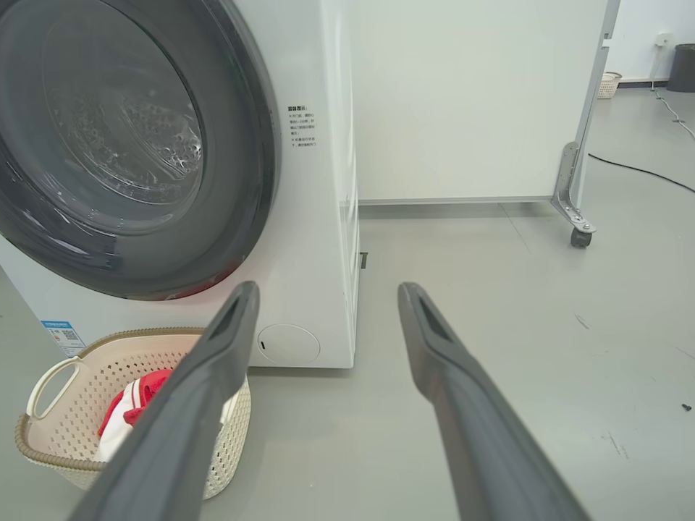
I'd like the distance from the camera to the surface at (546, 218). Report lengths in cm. Roughly 110.2 cm from the viewpoint.
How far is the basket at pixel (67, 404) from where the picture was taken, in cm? 47.1 cm.
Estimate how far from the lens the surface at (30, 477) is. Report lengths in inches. It's roughly 19.1 in from the lens.
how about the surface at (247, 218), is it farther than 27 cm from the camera Yes.
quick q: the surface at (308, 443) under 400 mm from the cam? No.
